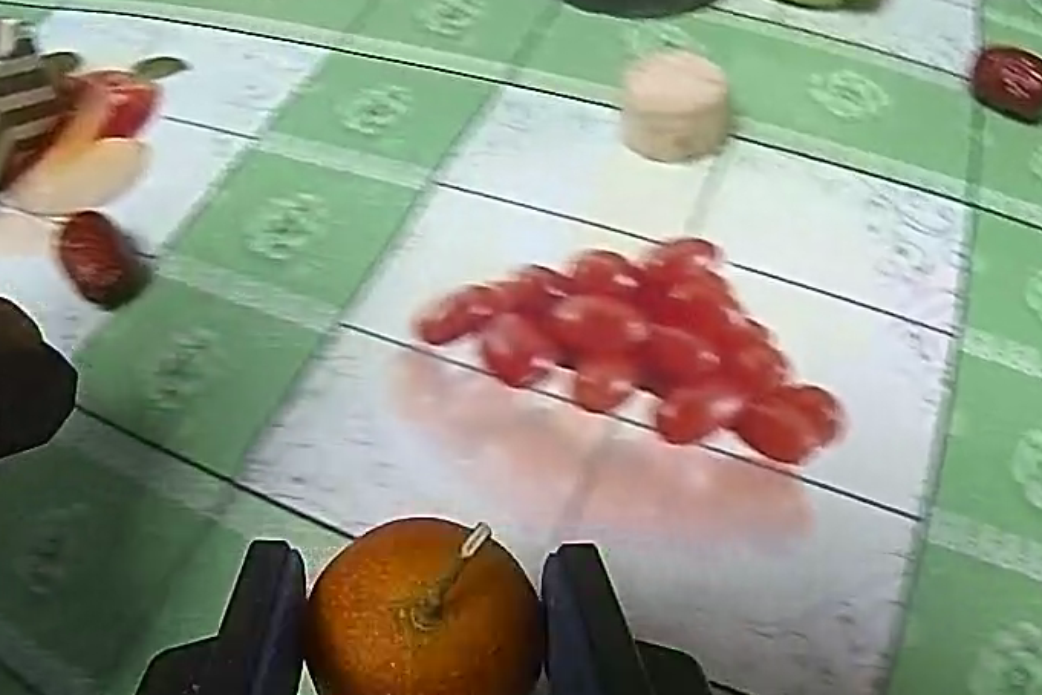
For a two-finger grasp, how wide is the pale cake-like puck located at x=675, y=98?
2.7 cm, roughly.
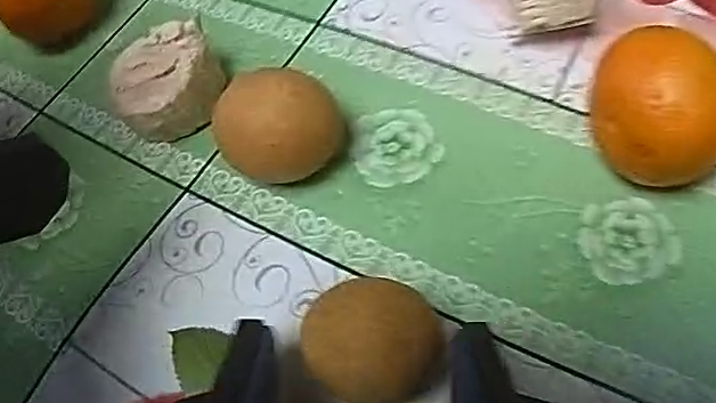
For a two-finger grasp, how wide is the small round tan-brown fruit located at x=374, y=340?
2.4 cm, roughly.
